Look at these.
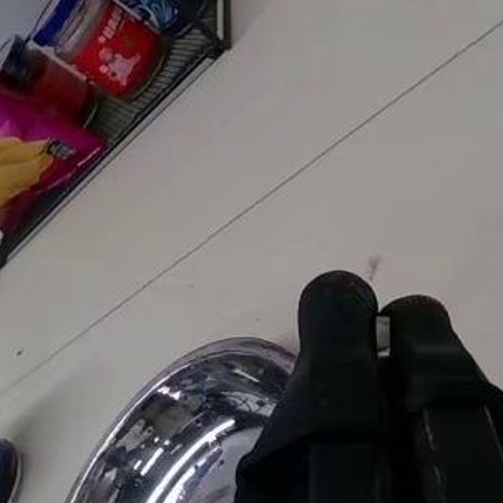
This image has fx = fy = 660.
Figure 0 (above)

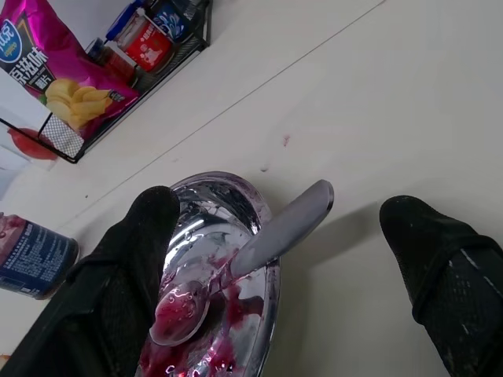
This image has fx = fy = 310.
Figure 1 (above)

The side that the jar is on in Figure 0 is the left.
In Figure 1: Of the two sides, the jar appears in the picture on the left.
